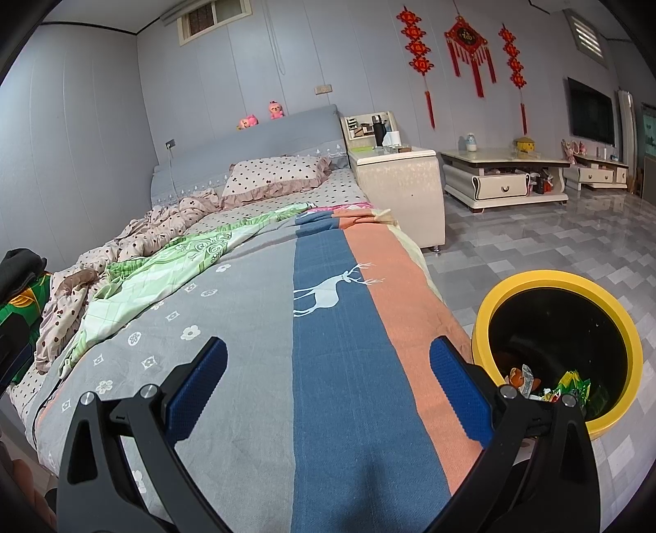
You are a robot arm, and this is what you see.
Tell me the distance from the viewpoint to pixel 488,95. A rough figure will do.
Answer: Pixel 488,95 sits about 1.8 meters away.
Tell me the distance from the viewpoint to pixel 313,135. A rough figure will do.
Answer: Pixel 313,135 sits about 1.9 meters away.
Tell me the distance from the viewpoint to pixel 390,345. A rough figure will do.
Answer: Pixel 390,345 sits about 0.3 meters away.
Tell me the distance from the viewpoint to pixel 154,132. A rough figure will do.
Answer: Pixel 154,132 sits about 2.0 meters away.
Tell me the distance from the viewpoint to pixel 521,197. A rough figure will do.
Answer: Pixel 521,197 sits about 1.7 meters away.
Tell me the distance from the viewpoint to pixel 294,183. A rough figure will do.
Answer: Pixel 294,183 sits about 1.6 meters away.
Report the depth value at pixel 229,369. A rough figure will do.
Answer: Estimated at 0.3 meters.
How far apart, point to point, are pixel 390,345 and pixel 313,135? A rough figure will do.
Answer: 2.0 meters
